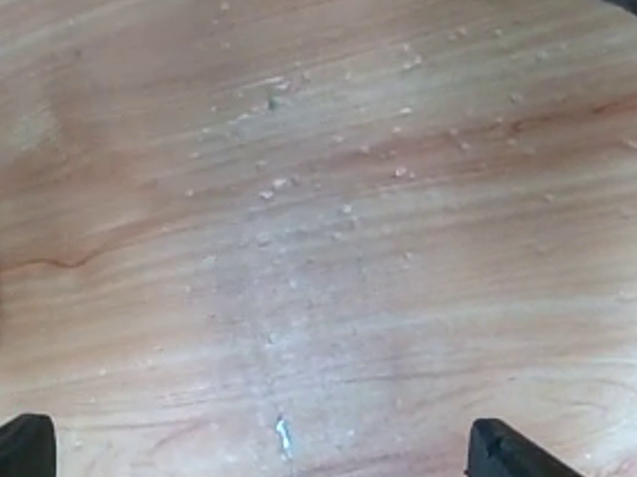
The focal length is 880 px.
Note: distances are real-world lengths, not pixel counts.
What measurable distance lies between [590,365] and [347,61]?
0.110 metres

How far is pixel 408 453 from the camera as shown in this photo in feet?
0.869

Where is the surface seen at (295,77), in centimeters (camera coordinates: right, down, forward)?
(-0.7, -4.6, 26.1)

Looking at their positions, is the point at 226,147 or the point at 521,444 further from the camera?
the point at 226,147

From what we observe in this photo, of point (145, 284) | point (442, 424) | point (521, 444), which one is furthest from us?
point (145, 284)

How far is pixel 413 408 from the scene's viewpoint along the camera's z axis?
263 mm

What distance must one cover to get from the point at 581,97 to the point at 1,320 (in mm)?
204

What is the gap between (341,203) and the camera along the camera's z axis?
0.262 meters

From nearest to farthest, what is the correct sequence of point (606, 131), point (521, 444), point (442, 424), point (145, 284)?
1. point (521, 444)
2. point (606, 131)
3. point (442, 424)
4. point (145, 284)

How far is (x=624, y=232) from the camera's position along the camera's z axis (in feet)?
0.785

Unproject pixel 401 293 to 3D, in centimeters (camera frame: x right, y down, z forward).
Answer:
(2.5, 1.7, 26.0)

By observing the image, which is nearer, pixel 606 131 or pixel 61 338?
pixel 606 131

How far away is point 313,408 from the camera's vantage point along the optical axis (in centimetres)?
27.2

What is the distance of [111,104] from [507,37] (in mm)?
123

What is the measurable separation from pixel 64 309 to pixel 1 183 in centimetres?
4.8

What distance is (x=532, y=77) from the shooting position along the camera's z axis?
24.2 centimetres

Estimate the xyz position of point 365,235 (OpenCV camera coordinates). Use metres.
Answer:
(0.014, -0.001, 0.261)

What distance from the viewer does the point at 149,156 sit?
0.279m

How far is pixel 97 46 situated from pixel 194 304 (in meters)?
0.087

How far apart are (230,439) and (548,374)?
0.340 ft

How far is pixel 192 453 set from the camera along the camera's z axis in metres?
0.288

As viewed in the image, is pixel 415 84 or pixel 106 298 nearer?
pixel 415 84

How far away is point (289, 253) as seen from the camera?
0.269 metres
